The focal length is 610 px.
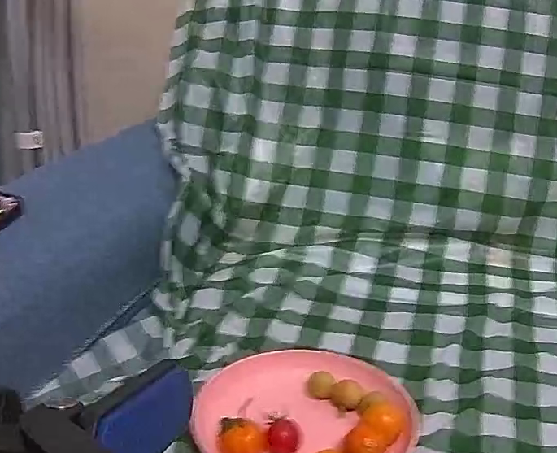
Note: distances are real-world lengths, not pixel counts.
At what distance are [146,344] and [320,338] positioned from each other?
19.4cm

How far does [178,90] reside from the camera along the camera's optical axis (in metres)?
0.859

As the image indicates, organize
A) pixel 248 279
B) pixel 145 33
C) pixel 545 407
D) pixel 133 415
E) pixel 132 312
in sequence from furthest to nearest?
pixel 145 33, pixel 248 279, pixel 132 312, pixel 545 407, pixel 133 415

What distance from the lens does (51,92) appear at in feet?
3.831

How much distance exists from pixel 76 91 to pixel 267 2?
56.5 centimetres

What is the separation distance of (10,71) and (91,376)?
0.644 metres

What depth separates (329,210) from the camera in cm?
85.8

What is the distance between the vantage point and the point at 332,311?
0.724 metres

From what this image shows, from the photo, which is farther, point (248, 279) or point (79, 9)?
point (79, 9)

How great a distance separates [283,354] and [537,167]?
0.438 meters

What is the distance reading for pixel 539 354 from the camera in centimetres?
62.2

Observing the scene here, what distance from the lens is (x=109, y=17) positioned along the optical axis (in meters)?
1.208

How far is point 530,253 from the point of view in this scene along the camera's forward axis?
812 millimetres

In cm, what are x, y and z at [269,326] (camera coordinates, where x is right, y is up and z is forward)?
(-1.2, -11.4, 69.4)

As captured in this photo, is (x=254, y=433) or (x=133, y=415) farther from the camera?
(x=254, y=433)

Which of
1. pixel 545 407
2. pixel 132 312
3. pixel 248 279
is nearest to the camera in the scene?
pixel 545 407

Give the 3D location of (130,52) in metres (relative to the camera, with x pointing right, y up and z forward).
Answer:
(-0.319, 0.358, 1.218)

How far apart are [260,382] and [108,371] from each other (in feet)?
0.512

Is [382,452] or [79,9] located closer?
[382,452]

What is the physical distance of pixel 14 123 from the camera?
3.316 ft

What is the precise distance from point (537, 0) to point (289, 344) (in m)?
0.578

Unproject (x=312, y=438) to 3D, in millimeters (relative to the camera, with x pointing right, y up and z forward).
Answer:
(26, -189, 521)

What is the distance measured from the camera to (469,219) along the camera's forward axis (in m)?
0.804
